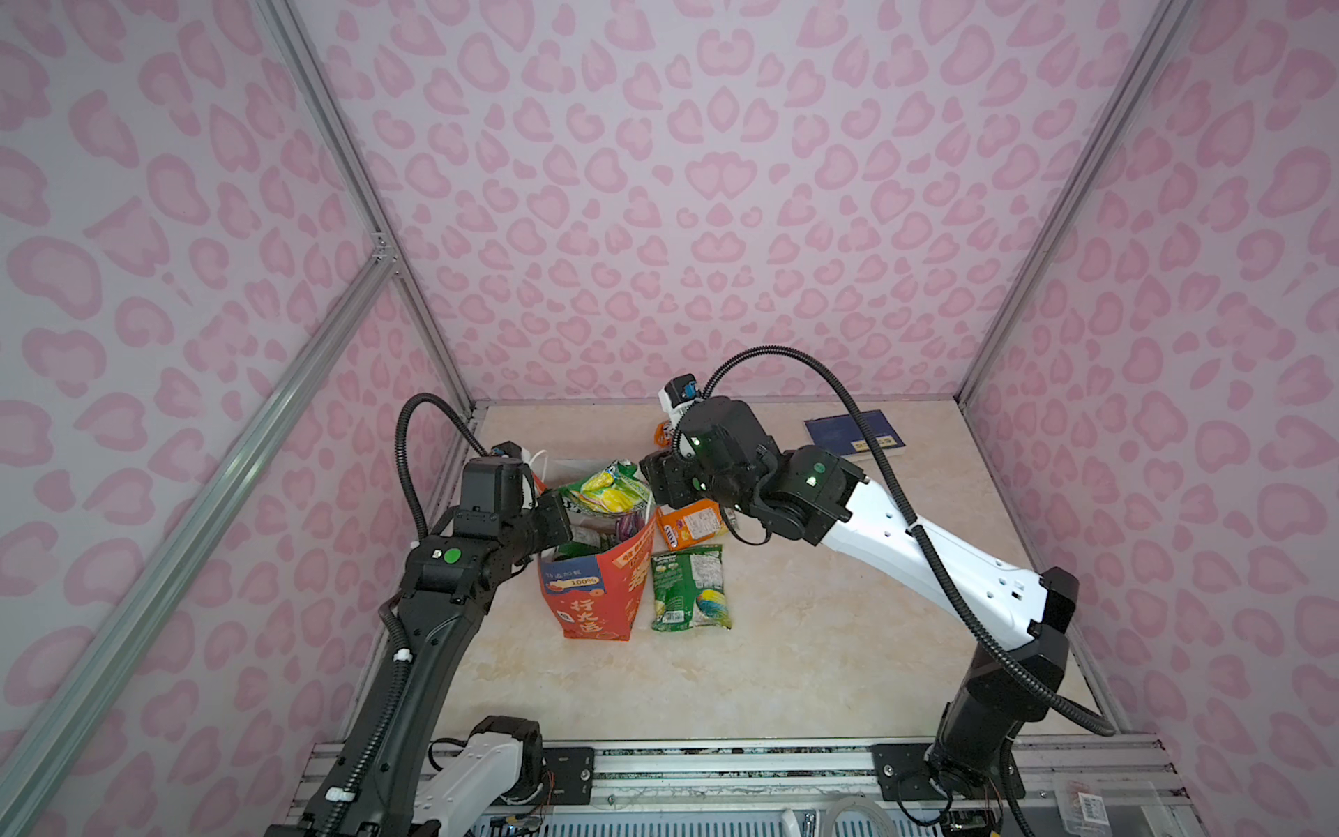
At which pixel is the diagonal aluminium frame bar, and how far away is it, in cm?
(198, 518), 56.7 cm
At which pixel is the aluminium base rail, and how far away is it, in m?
(746, 766), 0.761 m
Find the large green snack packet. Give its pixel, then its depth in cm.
(688, 584), 90.0 cm
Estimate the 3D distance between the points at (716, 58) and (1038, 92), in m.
0.492
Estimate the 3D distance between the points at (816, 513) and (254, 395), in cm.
72.5
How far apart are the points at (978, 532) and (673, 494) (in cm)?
72.5
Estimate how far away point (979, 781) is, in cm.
63.9
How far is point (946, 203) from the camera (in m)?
0.922
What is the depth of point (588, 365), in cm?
118.0
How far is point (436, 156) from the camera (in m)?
0.851
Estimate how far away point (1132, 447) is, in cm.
82.2
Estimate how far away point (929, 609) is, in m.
0.912
